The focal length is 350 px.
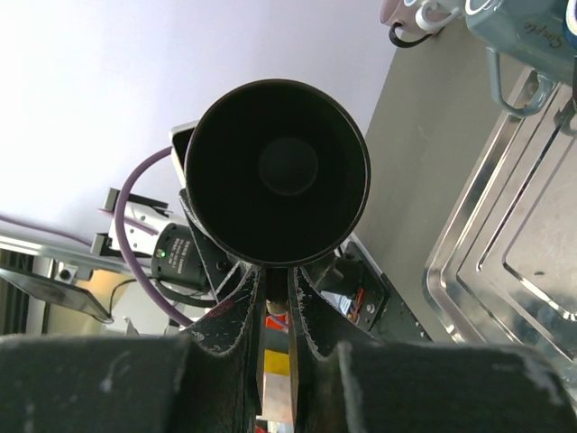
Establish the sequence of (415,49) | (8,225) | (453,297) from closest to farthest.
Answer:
(453,297) → (415,49) → (8,225)

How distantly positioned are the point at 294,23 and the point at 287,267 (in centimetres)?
73.3

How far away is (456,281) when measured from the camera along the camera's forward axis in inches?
14.90

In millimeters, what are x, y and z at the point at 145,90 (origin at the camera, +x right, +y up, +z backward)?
(-304, 274, -746)

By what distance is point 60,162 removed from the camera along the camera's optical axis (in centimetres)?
78.5

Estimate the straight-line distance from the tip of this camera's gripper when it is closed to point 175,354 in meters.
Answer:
0.117

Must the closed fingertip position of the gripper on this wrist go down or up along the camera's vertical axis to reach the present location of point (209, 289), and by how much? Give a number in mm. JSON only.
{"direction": "down", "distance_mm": 41}

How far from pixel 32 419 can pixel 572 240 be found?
0.337m

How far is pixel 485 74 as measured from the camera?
418mm

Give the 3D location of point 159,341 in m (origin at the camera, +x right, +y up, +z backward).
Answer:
(-0.013, -0.012, -0.034)

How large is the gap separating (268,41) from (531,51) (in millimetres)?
570

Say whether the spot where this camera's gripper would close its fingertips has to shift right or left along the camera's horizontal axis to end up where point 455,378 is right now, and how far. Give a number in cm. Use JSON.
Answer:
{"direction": "right", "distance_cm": 1.9}

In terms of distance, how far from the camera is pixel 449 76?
0.495 m

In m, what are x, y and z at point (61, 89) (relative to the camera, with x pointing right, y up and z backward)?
(-0.476, 0.272, -0.732)

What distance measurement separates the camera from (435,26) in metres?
0.443

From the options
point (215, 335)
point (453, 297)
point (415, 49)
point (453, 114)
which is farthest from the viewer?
point (415, 49)

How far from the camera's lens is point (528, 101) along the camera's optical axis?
1.110 ft

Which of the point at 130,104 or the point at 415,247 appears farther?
the point at 130,104

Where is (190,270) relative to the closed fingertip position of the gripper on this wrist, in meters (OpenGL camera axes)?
(-0.080, -0.023, -0.155)

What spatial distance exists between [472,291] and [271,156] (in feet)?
0.968

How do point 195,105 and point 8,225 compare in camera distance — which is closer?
point 195,105

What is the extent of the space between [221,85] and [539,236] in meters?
0.656

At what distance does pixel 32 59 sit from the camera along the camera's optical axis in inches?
27.89

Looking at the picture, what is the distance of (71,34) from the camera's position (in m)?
0.698

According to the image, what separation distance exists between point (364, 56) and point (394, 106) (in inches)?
6.73

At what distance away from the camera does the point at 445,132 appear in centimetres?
47.1
